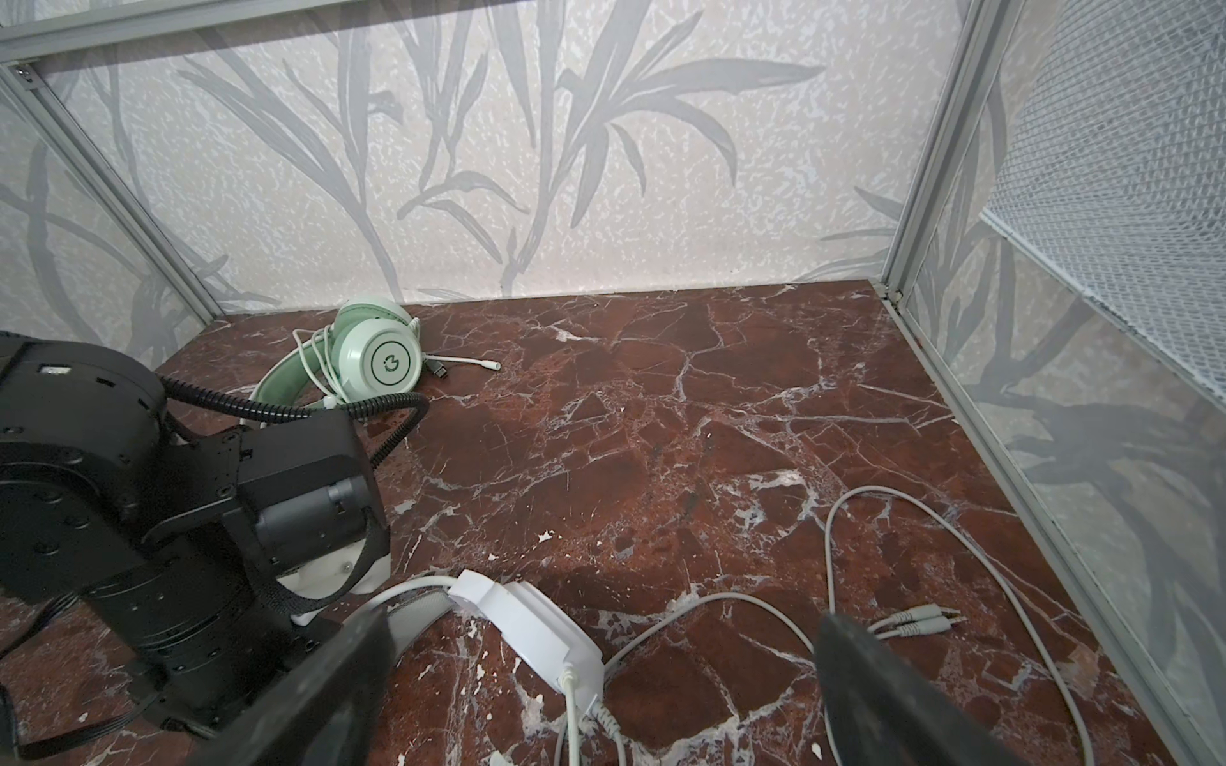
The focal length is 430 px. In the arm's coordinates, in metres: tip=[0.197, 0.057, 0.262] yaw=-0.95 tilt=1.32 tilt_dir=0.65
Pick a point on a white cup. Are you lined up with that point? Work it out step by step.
White cup: at (530, 623)
Going straight down, the gripper lands: below the image
Error right in the image ≈ -0.065 m
Error up in the image ≈ 0.075 m
Image right, in the arm's axes = (cos(yaw), sin(yaw)) = (cos(-0.95), sin(-0.95)) = (0.582, -0.813)
Image up, in the arm's axes = (-sin(yaw), cos(yaw)) = (0.813, 0.582)
Move = error right × image right + error up × image up = -0.065 × (0.582, -0.813) + 0.075 × (0.813, 0.582) = (0.023, 0.096) m
New position = tip + move = (0.197, 0.057) + (0.023, 0.096) = (0.220, 0.153) m
Length of the move = √(0.023² + 0.096²) = 0.099 m
Lined up (within 0.02 m)? 0.099 ≥ 0.02, so no
